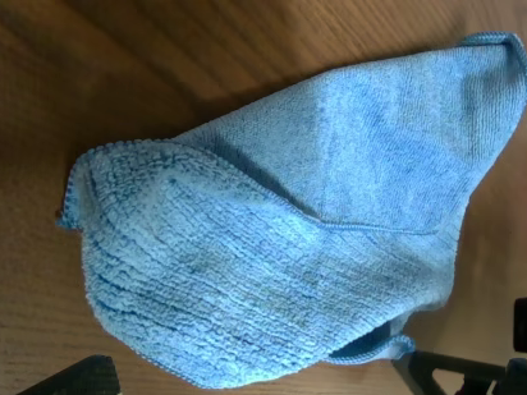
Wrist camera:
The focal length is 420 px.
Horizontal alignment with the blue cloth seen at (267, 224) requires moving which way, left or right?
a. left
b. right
a
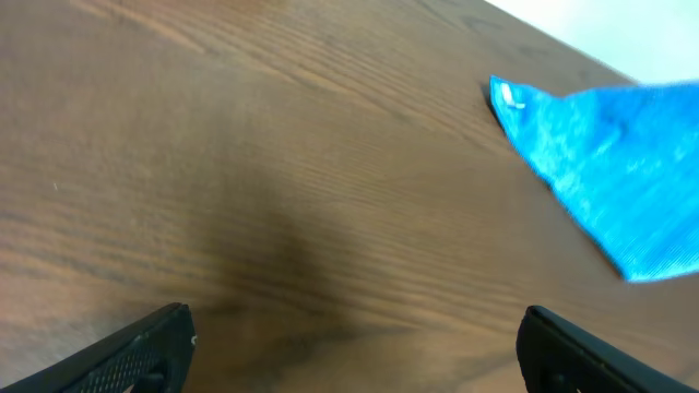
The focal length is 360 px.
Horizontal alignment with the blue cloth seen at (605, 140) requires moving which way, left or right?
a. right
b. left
a
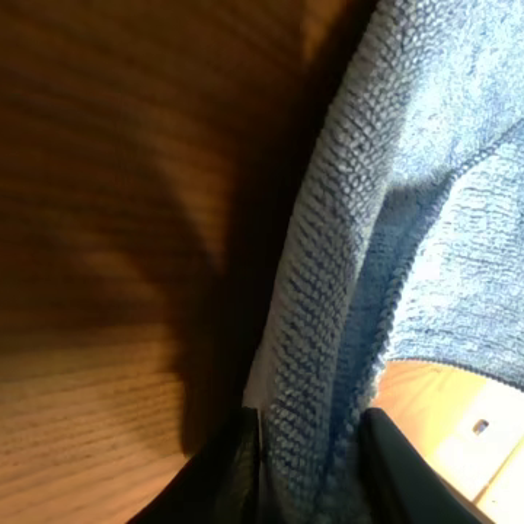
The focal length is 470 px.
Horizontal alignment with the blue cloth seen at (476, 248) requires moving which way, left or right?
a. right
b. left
a
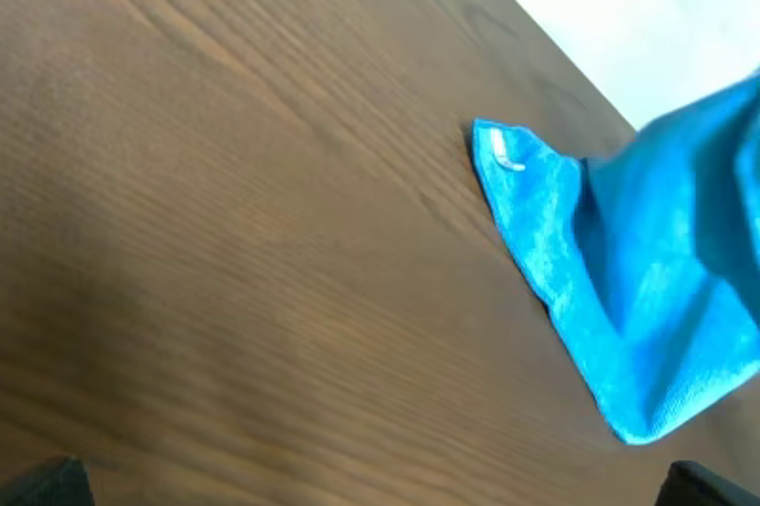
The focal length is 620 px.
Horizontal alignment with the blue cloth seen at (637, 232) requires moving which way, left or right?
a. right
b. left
a
